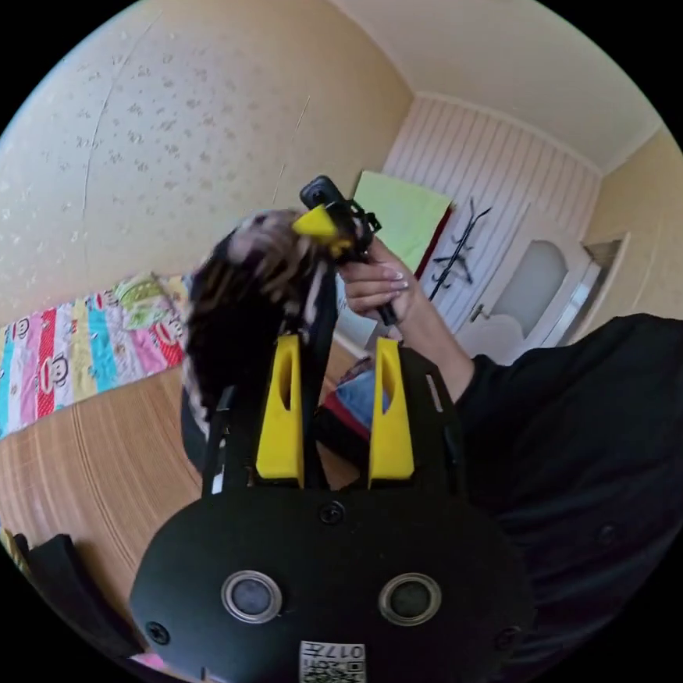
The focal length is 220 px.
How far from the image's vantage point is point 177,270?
116.7cm

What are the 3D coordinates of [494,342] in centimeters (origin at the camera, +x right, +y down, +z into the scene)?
(144.9, 0.6, 179.6)

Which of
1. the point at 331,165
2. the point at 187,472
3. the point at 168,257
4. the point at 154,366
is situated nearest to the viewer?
the point at 187,472

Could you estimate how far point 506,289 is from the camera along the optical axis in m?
1.61

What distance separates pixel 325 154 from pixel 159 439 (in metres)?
2.18

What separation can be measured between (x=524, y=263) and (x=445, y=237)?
2.565 feet

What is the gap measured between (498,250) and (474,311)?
1.998 ft

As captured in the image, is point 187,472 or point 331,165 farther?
point 331,165

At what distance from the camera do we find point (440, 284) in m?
1.92

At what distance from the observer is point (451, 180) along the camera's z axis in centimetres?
165.8

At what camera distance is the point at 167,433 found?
50.9cm

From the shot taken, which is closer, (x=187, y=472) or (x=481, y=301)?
(x=187, y=472)

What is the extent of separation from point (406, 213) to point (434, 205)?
0.27 metres

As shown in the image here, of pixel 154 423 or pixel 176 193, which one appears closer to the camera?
pixel 154 423

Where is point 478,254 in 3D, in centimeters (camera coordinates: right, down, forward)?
(126.0, -79.4, 170.3)

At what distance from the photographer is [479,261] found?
171.5 cm

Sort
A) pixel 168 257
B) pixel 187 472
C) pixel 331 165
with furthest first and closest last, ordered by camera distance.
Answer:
pixel 331 165 → pixel 168 257 → pixel 187 472

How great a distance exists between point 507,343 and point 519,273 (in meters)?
0.65

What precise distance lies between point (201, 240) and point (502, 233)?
2.41 metres

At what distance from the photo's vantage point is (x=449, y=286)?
194.4 centimetres

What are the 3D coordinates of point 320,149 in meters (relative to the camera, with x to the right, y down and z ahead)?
(-0.174, -1.597, 1.417)

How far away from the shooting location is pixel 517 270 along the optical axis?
151.6 cm

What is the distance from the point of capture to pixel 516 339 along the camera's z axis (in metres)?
1.66
